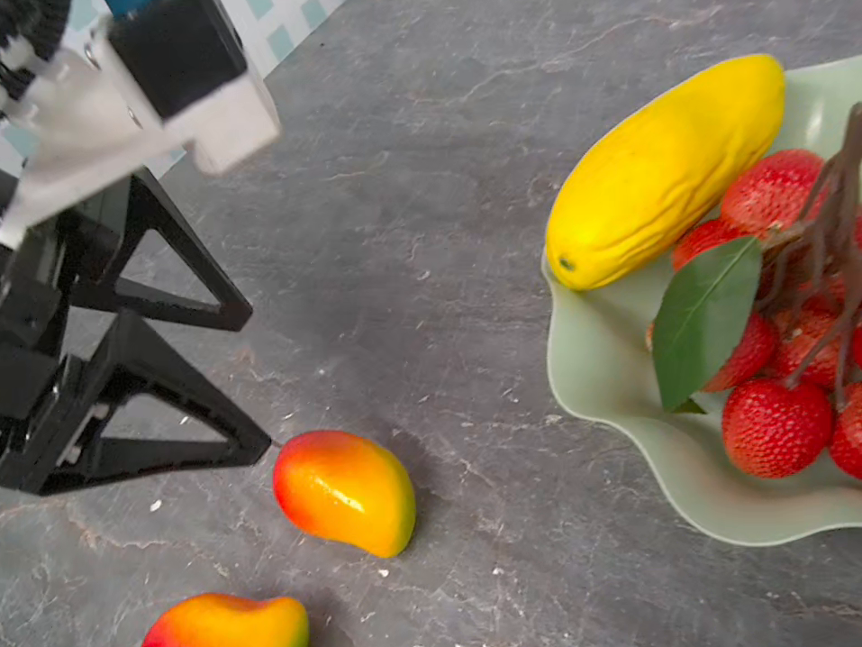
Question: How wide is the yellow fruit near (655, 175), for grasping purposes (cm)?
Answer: 5.2

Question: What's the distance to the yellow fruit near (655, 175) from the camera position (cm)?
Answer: 25.2

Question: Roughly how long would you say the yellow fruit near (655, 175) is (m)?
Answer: 0.133

